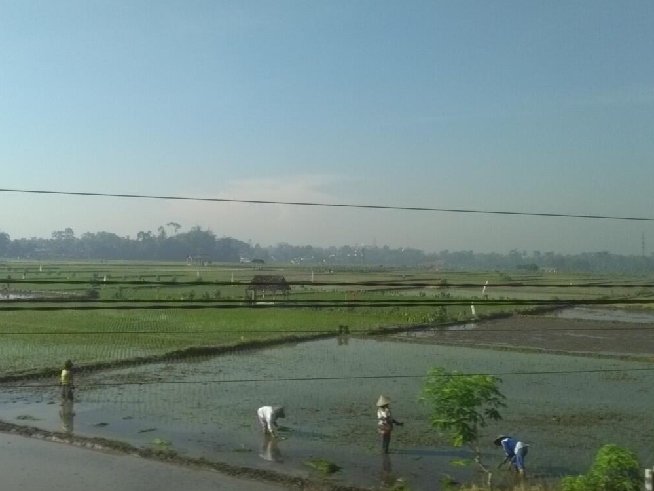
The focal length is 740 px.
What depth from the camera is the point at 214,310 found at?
35.5 m

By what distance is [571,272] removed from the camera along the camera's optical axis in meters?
54.8

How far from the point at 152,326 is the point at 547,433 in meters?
18.1

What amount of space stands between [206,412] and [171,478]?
4.46m

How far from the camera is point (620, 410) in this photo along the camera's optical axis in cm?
1532

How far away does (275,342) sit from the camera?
2510 cm

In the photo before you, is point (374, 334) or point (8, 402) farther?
point (374, 334)

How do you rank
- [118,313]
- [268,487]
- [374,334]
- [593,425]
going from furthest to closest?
[118,313] → [374,334] → [593,425] → [268,487]

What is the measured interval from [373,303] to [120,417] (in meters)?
6.68

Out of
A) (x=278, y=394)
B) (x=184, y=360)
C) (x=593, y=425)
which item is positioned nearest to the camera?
(x=593, y=425)

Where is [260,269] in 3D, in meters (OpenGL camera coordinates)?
(-3.06, -1.11, -33.69)

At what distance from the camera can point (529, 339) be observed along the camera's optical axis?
2686 cm

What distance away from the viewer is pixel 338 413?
15.1m

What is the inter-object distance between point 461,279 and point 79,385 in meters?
31.5

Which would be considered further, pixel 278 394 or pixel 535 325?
pixel 535 325

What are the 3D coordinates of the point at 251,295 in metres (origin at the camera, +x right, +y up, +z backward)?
(-3.63, -2.38, -35.16)

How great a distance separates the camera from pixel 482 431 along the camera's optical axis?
13628 mm

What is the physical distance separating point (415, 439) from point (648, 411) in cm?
536

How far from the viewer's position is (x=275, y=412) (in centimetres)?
1295

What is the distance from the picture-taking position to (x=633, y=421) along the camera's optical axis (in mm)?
14290

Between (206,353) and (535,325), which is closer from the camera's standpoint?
(206,353)

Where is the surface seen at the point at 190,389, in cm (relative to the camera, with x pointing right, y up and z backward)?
(-322, -341, -1740)

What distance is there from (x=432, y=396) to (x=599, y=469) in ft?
7.89
